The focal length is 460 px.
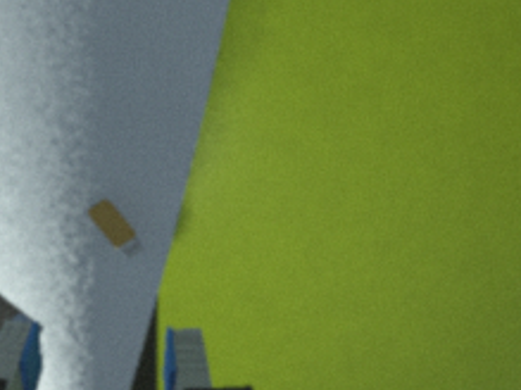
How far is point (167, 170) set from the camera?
286 mm

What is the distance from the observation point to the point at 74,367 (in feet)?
1.097

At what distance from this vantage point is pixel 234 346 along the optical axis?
117.0 cm

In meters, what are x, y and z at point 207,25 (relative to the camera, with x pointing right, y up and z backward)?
(-0.028, 0.100, -0.257)

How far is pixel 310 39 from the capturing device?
908mm

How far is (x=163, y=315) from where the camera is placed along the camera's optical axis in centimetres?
108.6

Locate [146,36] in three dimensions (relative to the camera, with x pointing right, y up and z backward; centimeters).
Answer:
(-6.5, 9.3, -25.1)

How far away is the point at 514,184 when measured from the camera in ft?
3.902

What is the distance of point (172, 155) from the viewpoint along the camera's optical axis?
11.14 inches

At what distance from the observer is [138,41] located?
25.2 cm

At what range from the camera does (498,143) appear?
112.3cm
